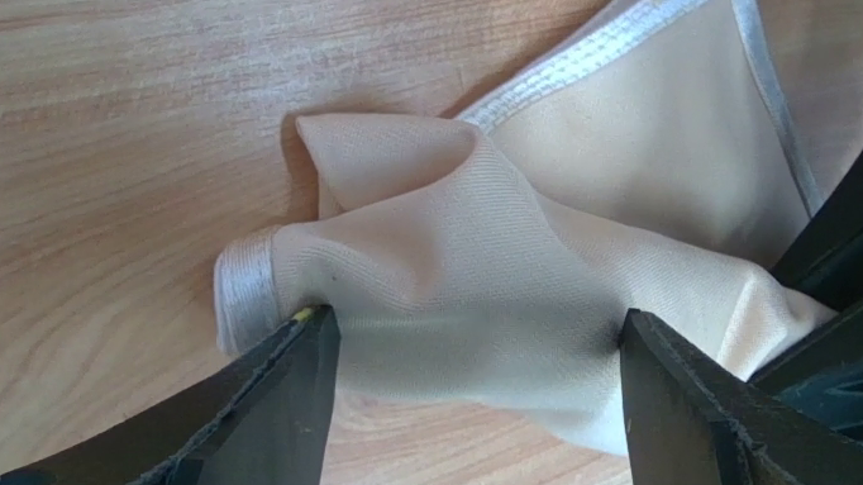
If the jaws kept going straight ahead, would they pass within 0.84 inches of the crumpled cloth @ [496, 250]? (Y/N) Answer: Y.
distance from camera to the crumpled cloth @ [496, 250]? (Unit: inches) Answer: 6 inches.
